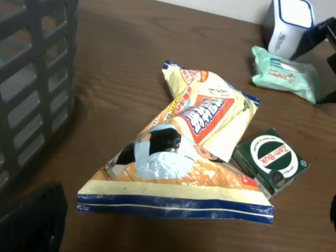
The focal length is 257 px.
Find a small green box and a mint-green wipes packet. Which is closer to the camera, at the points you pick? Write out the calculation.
Small green box: at (272, 161), depth ≈ 27.2 cm
Mint-green wipes packet: at (287, 73), depth ≈ 41.6 cm
Comparison: 27.2 < 41.6
Closer to the camera: small green box
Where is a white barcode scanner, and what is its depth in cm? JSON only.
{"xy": [290, 22], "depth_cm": 47.0}
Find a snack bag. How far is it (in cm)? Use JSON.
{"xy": [181, 149], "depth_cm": 17.8}
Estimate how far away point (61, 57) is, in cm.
18.2
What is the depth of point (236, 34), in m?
0.525
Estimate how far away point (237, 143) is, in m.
0.288
